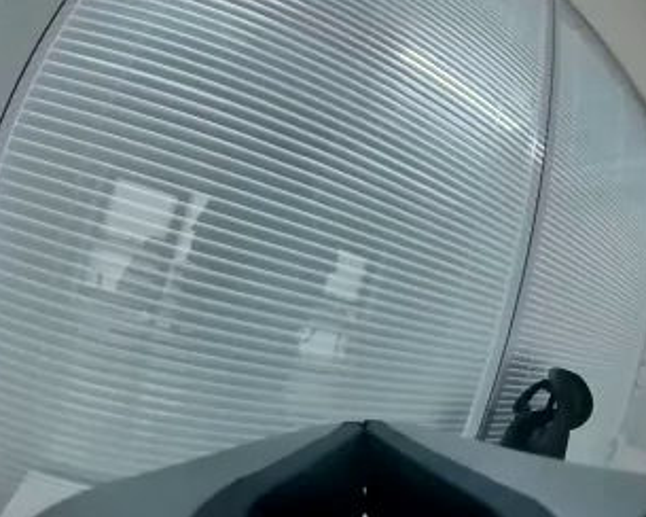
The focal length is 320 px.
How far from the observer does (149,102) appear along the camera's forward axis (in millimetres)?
441

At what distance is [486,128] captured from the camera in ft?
2.149

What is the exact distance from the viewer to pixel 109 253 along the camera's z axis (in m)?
0.431

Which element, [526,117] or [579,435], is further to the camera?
[579,435]

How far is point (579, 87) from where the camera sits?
0.788 meters

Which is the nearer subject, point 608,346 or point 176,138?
point 176,138

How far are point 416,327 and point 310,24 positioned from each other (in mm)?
611

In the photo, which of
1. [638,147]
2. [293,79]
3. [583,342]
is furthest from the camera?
[638,147]

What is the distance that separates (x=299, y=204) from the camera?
1.724 feet

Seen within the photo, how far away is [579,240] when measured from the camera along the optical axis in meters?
0.780

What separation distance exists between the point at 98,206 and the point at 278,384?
0.392m

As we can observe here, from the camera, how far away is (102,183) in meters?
0.424

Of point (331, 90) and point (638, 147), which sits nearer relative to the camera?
point (331, 90)

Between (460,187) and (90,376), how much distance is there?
75.4cm

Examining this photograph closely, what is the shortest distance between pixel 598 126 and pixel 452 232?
809 mm

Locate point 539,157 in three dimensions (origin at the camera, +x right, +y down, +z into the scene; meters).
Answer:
(0.563, -0.278, 0.716)

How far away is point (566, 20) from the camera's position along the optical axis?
0.782m

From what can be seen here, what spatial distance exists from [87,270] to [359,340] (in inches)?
17.81

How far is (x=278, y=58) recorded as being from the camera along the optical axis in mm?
504

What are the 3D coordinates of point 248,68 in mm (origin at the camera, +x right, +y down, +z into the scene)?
(-127, -311, 489)

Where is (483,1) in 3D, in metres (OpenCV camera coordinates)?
(0.401, -0.696, 0.658)

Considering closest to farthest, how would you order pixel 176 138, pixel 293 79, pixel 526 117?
1. pixel 176 138
2. pixel 293 79
3. pixel 526 117

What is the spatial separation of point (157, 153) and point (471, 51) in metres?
0.704
